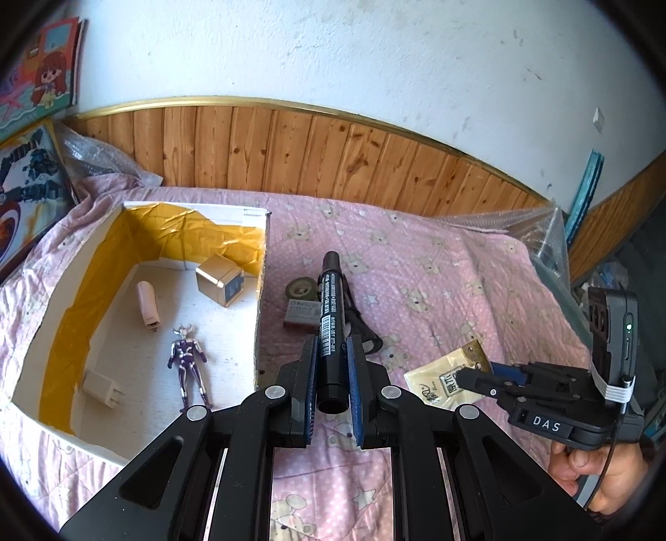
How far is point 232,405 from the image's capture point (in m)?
0.24

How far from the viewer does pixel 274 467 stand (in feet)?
0.66

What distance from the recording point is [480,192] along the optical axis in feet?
2.23

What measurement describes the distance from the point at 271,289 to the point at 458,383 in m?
0.29

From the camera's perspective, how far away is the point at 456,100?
0.49 m

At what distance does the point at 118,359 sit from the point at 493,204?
100.9 centimetres

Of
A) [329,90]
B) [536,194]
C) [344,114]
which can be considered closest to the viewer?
[329,90]

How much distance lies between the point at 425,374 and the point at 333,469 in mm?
140

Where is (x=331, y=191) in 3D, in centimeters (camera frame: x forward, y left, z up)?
(64.4, -0.4, 21.9)

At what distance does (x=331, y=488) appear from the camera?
194 mm

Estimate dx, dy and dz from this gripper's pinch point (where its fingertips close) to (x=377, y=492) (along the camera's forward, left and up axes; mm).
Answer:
(65, -51, -194)

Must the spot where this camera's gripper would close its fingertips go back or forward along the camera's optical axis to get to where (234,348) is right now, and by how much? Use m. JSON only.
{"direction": "forward", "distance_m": 0.163}

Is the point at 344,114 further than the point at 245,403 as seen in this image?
Yes

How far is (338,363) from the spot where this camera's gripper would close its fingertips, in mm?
23

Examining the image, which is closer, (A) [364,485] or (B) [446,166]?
(A) [364,485]

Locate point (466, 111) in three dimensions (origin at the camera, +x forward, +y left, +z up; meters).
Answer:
(0.509, -0.364, 0.437)

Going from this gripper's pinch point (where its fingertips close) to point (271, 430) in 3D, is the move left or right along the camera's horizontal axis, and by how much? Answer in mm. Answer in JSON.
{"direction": "left", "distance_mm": 17}

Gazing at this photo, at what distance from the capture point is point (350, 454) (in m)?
0.23

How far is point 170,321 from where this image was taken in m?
0.29

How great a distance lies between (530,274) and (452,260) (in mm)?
368

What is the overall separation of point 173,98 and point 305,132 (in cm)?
34.0

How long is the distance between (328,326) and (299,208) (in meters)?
0.49

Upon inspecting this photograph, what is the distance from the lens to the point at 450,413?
7.0cm

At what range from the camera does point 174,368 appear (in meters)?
0.25

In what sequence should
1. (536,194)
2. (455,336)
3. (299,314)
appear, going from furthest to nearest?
(536,194)
(455,336)
(299,314)

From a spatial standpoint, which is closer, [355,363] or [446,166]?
[355,363]

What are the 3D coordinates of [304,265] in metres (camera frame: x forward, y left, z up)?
(0.440, 0.044, 0.017)
